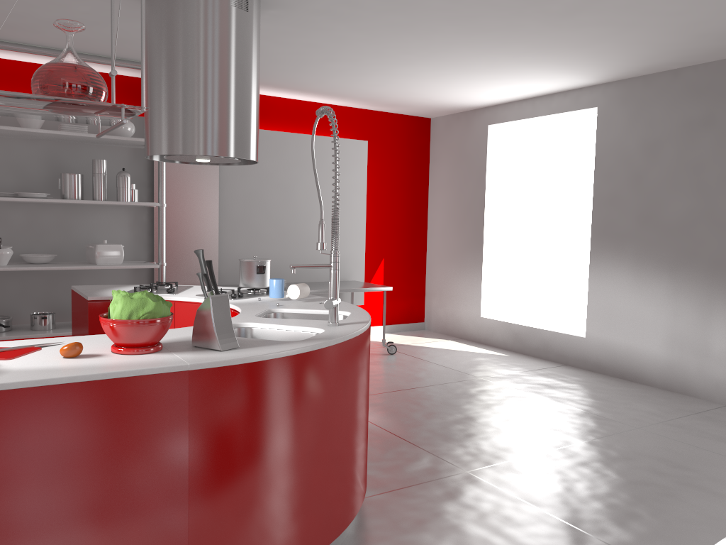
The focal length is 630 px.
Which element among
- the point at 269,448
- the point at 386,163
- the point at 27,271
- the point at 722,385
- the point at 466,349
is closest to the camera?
the point at 269,448

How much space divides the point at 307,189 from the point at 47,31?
277 cm

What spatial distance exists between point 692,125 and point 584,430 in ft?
8.53

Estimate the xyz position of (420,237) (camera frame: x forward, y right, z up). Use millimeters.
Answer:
(7725, 710, 431)

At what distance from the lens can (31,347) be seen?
2028 mm

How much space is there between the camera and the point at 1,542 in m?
1.65

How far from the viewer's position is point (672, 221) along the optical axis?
5.09 metres

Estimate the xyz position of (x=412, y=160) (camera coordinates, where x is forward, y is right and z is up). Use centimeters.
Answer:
(756, 59, 135)

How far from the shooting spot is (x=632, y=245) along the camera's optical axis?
5395mm

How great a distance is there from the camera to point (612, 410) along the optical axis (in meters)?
4.56

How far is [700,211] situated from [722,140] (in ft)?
1.79

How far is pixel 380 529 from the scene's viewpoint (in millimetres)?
2702

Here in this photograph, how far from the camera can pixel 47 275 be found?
5.27m

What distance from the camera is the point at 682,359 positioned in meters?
5.04

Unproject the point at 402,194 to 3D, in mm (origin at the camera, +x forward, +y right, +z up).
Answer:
(7525, 471, 938)

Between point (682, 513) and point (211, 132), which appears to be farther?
point (211, 132)

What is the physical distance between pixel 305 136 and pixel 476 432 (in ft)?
12.1

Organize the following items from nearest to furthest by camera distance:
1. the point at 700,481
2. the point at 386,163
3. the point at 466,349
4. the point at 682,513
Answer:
the point at 682,513
the point at 700,481
the point at 466,349
the point at 386,163

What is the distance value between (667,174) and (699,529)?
10.5 ft

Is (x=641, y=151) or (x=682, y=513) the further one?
(x=641, y=151)

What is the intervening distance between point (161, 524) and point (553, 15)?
11.6 feet

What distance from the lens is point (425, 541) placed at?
103 inches
